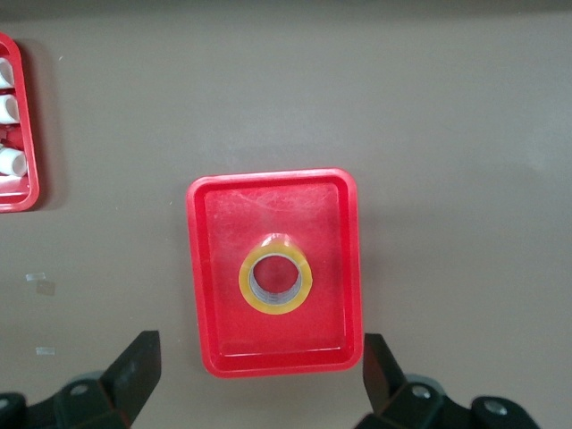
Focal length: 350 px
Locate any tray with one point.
(213, 268)
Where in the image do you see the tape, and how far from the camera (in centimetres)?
(275, 282), 58.0 cm
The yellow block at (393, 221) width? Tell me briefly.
I'd need a view that shows the yellow block, and this one doesn't.
